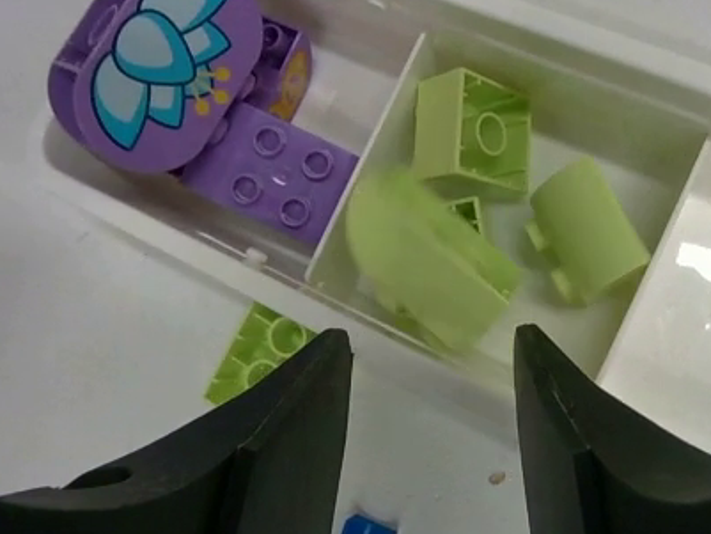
After a horizontal flip of the picture, would the lime green lego brick @ (438, 274) sit further to the right or left than the blue flower @ (165, 43)? Return JSON.

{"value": "left"}

To tow the blue flower @ (165, 43) toward the nearer side edge of the picture, do you pull it left? Return JSON.

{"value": "yes"}

